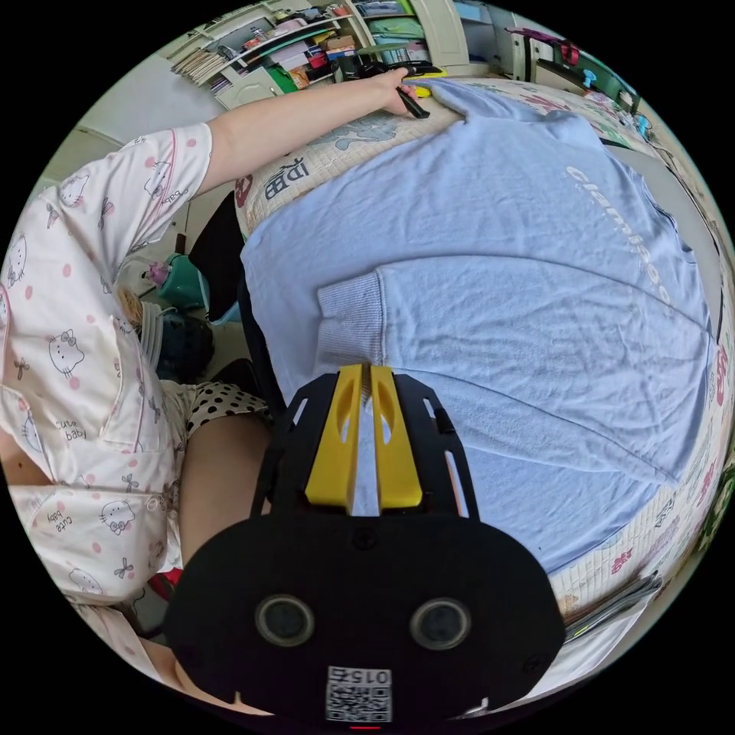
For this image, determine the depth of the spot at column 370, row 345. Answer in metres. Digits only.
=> 0.31
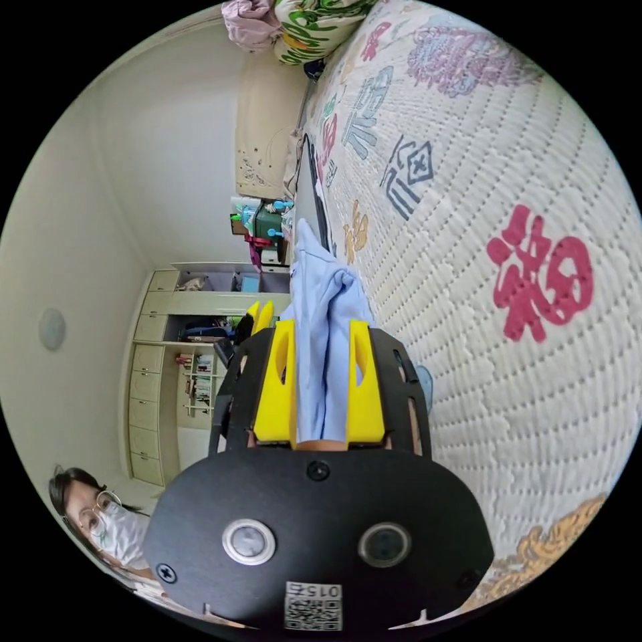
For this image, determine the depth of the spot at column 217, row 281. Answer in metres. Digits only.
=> 4.73
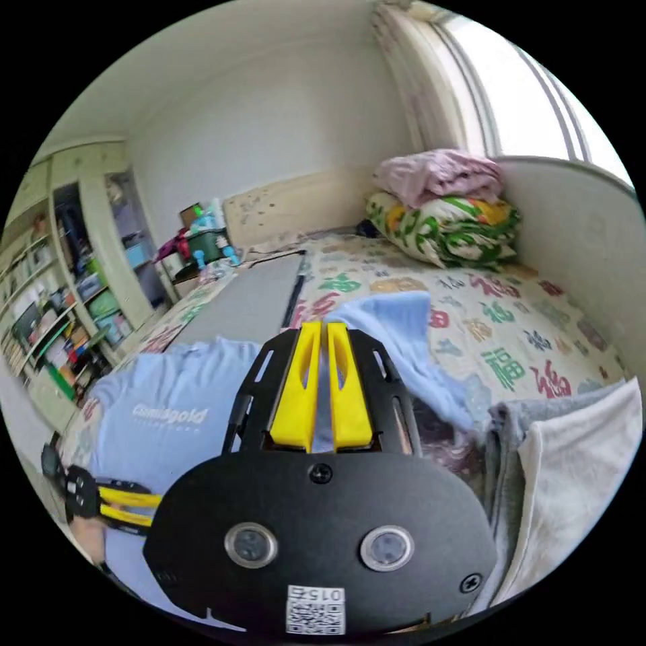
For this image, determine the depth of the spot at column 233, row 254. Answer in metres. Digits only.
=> 2.62
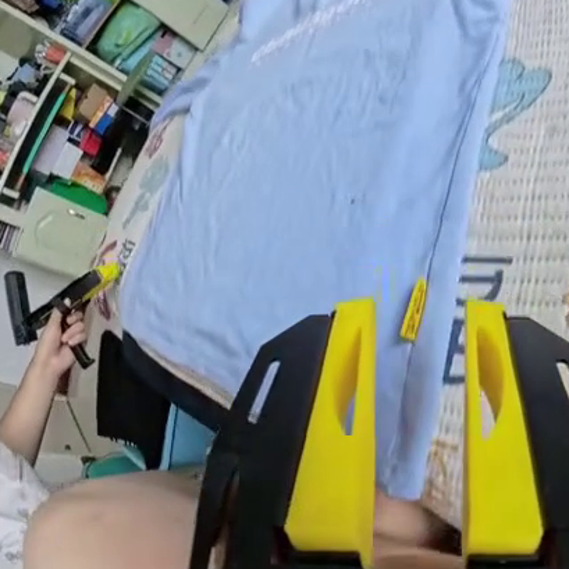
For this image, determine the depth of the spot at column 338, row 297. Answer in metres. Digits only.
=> 0.56
